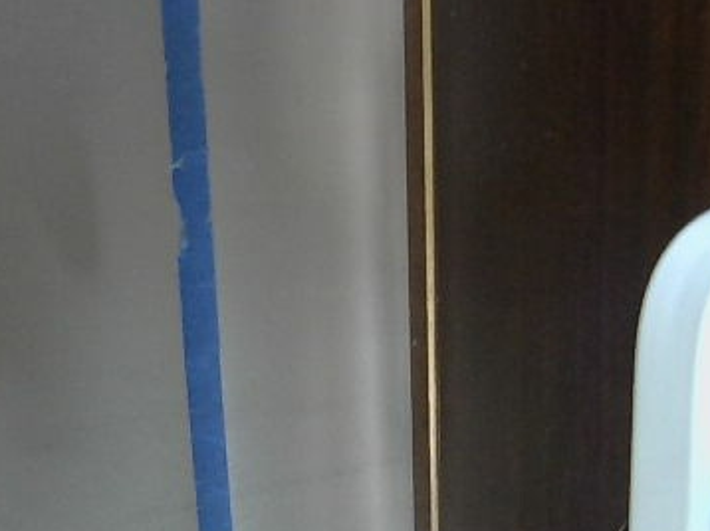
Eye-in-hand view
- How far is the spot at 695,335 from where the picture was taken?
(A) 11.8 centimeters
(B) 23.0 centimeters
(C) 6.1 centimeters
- A
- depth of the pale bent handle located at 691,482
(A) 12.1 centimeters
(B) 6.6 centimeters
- A
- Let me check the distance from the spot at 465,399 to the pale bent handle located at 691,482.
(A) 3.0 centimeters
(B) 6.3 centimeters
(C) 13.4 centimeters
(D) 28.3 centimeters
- C
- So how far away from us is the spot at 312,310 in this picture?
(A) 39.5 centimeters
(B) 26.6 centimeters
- B
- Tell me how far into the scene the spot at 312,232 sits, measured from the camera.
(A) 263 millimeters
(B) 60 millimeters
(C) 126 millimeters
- A
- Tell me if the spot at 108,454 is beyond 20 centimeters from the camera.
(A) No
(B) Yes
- B
